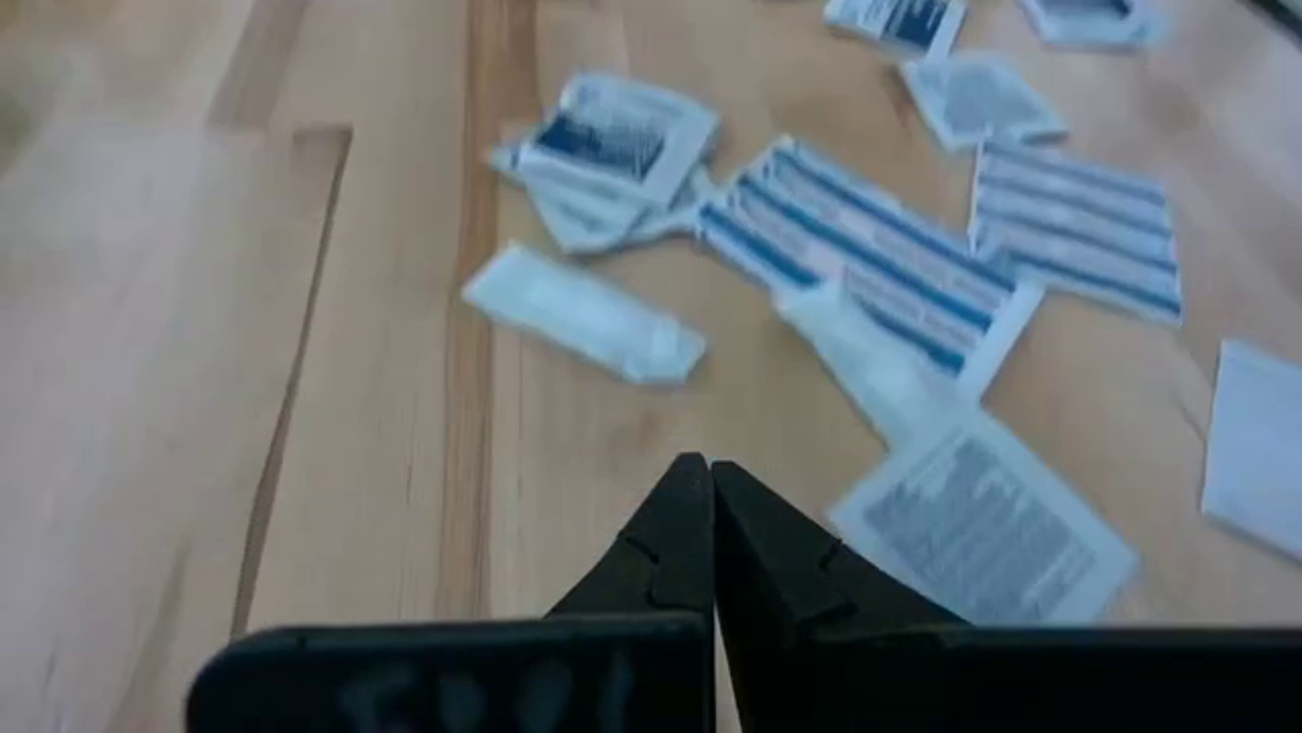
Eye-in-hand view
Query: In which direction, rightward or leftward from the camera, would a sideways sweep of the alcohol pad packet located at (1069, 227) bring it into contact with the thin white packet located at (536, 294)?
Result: leftward
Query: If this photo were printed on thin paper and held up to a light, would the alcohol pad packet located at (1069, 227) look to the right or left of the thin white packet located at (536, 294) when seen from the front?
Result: right
